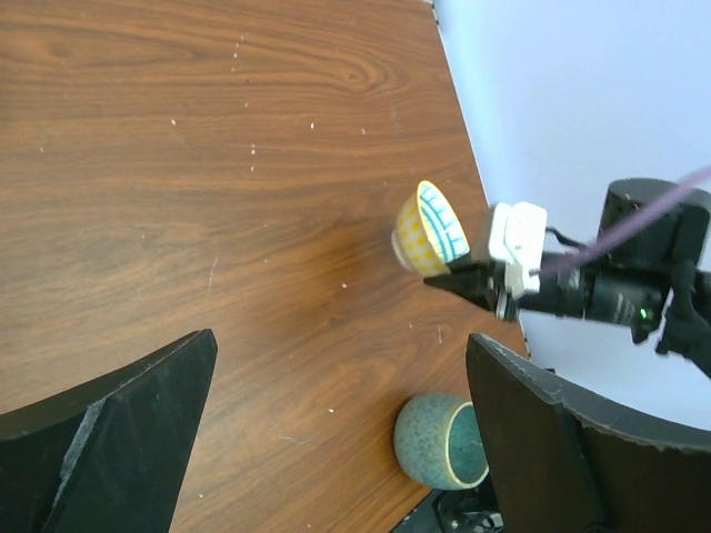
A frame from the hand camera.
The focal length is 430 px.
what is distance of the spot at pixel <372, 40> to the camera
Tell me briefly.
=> Estimated at 62 centimetres.
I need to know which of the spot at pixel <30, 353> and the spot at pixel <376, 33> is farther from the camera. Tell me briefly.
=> The spot at pixel <376, 33>, by depth.
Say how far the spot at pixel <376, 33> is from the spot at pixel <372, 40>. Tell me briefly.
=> Approximately 2 centimetres.
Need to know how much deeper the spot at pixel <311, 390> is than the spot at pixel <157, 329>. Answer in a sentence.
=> I'd say 9 centimetres.
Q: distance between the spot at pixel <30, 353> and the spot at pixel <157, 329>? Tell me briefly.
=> About 9 centimetres apart.
